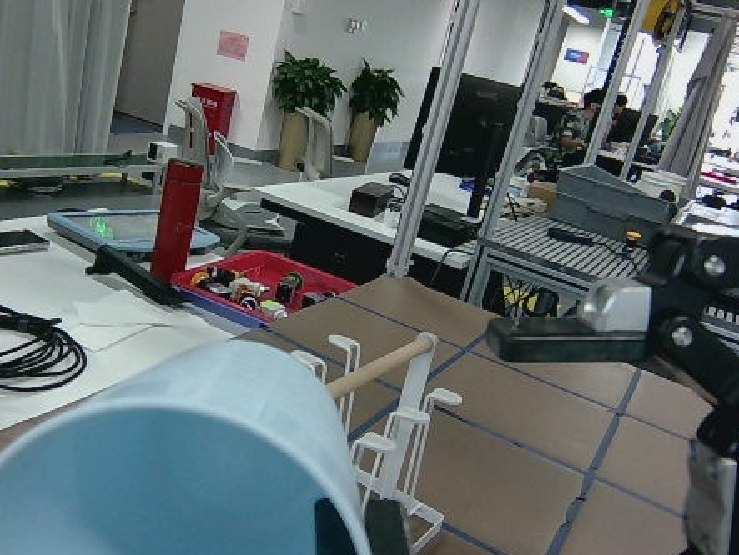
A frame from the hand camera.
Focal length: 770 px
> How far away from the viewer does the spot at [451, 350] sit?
roughly 119.5 cm
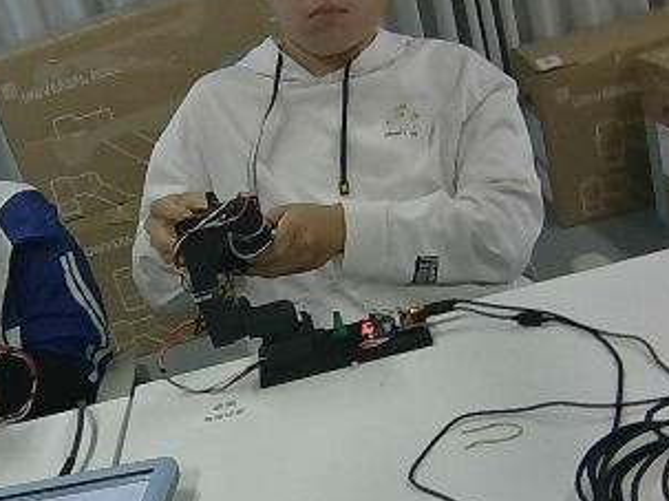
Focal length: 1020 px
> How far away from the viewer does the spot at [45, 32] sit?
roughly 314.0 cm
